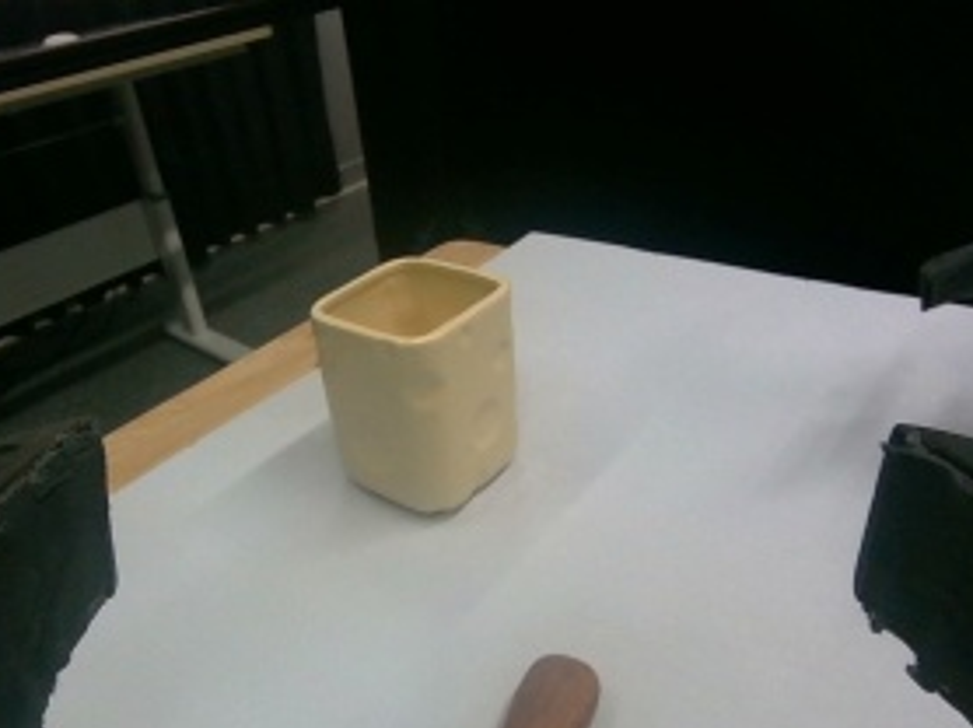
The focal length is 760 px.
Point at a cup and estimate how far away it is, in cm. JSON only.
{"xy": [400, 316], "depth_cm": 42.6}
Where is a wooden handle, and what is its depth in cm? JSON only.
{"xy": [554, 701], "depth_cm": 28.9}
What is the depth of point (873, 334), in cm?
51.0
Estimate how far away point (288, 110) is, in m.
2.540
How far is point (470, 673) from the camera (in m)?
0.326
